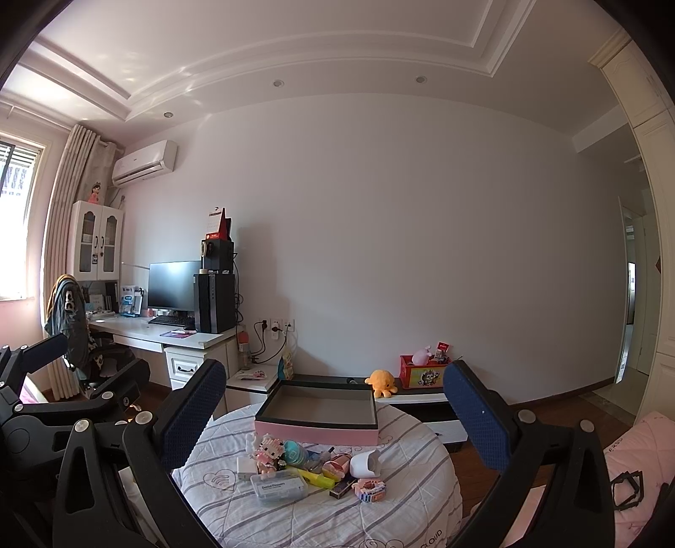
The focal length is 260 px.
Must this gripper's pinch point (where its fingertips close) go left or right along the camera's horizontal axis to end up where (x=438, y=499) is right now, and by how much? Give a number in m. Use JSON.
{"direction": "right", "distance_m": 0.180}

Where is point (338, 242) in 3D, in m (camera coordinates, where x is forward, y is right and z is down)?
(1.734, 0.043, -0.311)

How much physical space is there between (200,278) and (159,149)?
1.399 m

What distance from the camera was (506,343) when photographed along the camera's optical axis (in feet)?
5.335

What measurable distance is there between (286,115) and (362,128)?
0.631m

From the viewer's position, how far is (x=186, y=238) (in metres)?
1.839

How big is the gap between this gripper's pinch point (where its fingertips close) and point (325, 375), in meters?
1.715

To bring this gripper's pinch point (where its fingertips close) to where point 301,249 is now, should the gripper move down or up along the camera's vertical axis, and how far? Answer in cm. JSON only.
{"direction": "up", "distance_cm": 30.6}

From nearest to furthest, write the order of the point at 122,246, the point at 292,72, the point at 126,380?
the point at 126,380 < the point at 292,72 < the point at 122,246

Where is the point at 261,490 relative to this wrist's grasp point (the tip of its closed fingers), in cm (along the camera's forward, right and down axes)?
(18.8, -11.6, 29.1)

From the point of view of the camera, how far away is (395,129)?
1684mm

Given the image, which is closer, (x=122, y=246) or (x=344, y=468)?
(x=344, y=468)

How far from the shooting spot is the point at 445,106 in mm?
1629

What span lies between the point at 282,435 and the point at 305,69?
209.1 cm

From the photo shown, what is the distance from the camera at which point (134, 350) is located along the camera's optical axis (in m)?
1.951

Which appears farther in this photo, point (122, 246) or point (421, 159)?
point (122, 246)

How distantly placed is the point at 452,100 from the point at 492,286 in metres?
1.586

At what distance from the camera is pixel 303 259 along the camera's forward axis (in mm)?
1754

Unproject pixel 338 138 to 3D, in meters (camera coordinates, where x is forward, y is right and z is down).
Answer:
(1.724, 0.048, -1.126)

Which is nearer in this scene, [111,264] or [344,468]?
[344,468]

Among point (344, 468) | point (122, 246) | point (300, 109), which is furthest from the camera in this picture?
point (122, 246)

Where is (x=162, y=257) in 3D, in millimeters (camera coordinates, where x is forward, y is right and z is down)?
(1865, -1446, -265)

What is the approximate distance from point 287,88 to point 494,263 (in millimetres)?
2087

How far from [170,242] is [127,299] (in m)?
0.737

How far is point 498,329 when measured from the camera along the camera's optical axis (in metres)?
1.633

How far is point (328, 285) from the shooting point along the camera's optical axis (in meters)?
1.741

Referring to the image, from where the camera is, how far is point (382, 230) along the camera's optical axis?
5.604 feet
